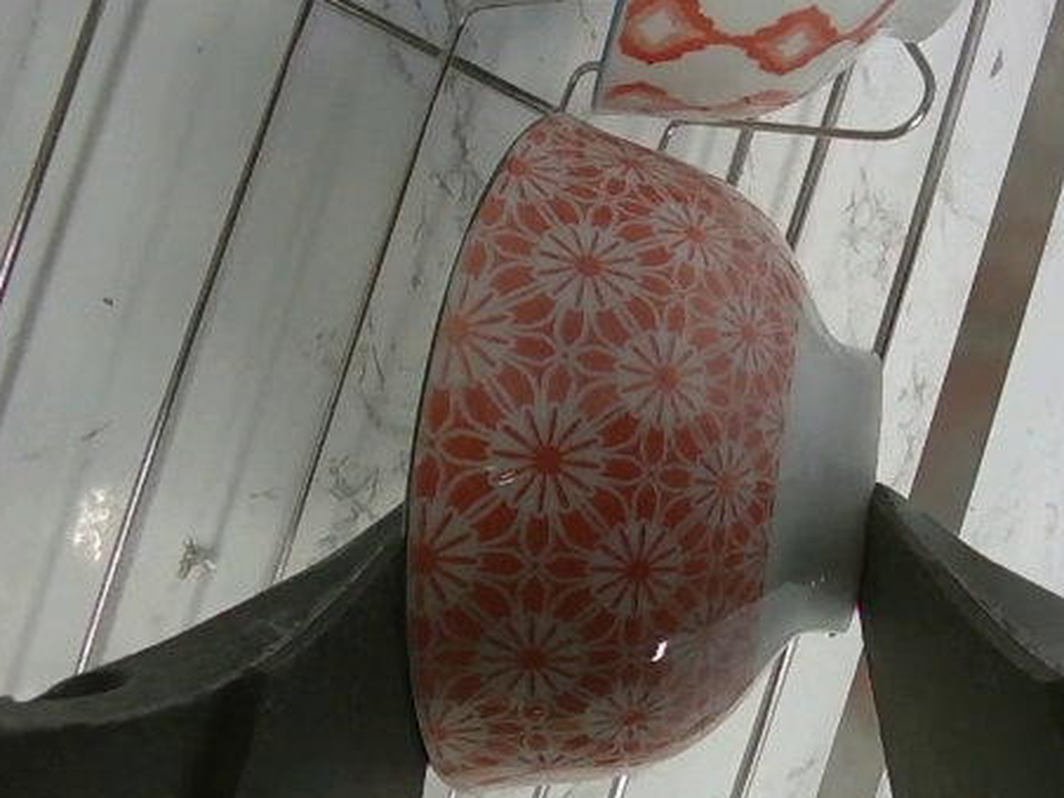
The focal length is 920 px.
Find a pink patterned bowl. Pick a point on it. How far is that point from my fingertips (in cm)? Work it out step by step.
Where the fingertips would meet: at (652, 505), depth ≈ 14.9 cm
Pink patterned bowl: at (646, 457), depth ≈ 11.1 cm
Ahead = object depth − fingertip depth = 11.1 − 14.9 = -3.8 cm
Right of the fingertips ≈ 0.0 cm
Down from the fingertips ≈ -1.1 cm
Total distance = √(ahead² + right² + down²) = √((-3.8)² + 0.0² + (-1.1)²) = 4.0 cm
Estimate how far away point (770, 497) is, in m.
0.12
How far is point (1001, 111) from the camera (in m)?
0.37
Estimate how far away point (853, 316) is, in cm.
33.3
